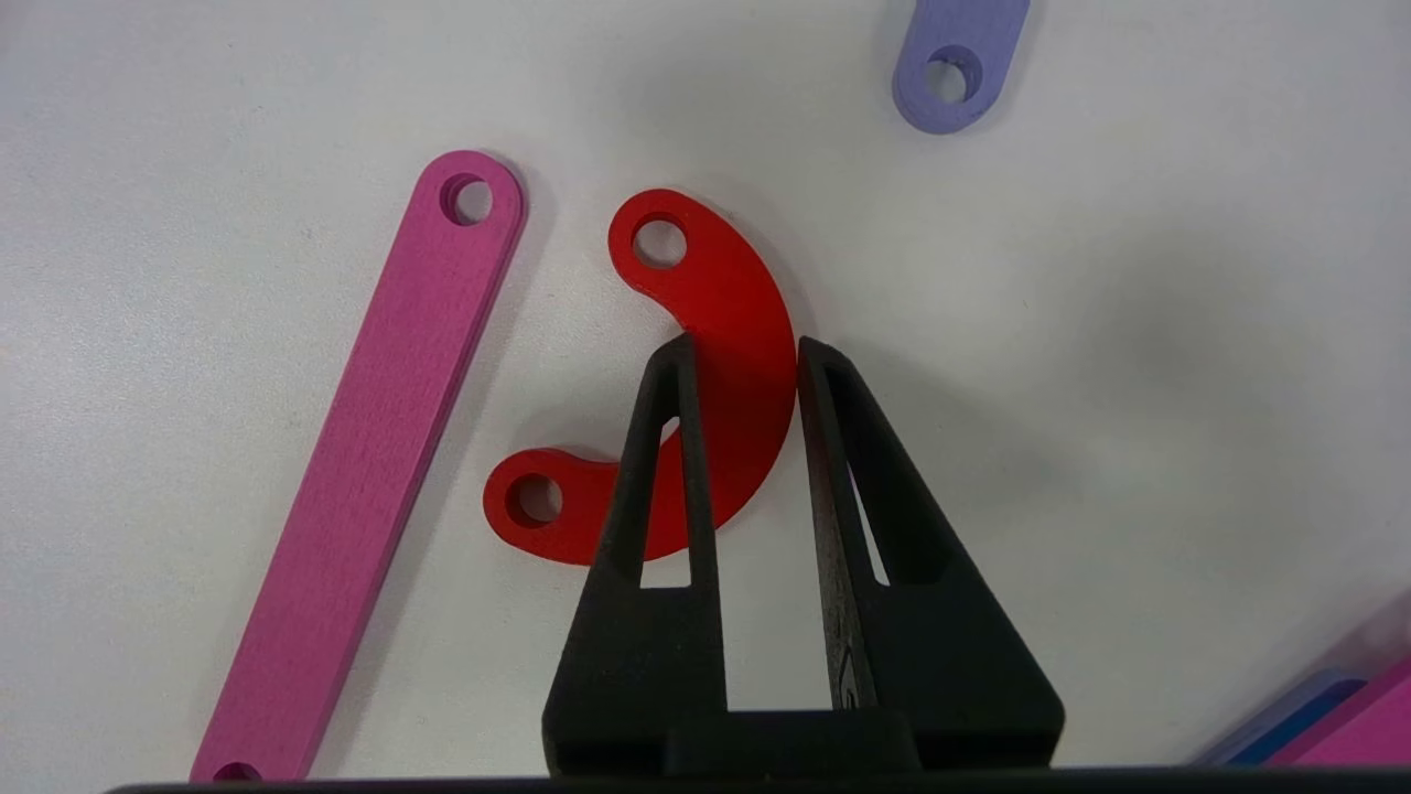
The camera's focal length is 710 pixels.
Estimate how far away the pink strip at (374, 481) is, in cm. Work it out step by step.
Physical size ≈ 1.9 cm
Edges: (312, 457), (415, 498)
Apparent size = √((415 - 312)² + (498 - 457)²) = 111 px
Depth = focal length × physical size / apparent size = 710 × 1.9 / 111 = 12.2 cm
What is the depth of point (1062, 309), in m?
0.13
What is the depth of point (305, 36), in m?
0.12
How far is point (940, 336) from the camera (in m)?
0.13
